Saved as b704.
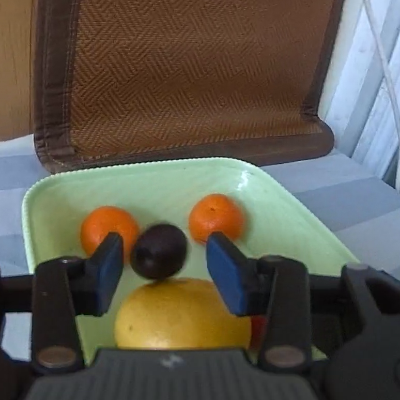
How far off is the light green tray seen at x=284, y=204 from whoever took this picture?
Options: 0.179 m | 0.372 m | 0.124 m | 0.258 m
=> 0.258 m
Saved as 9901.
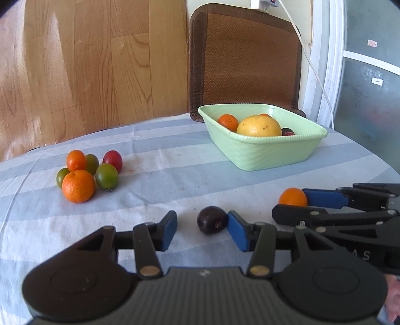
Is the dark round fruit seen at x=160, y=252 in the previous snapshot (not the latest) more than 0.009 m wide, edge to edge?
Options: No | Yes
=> Yes
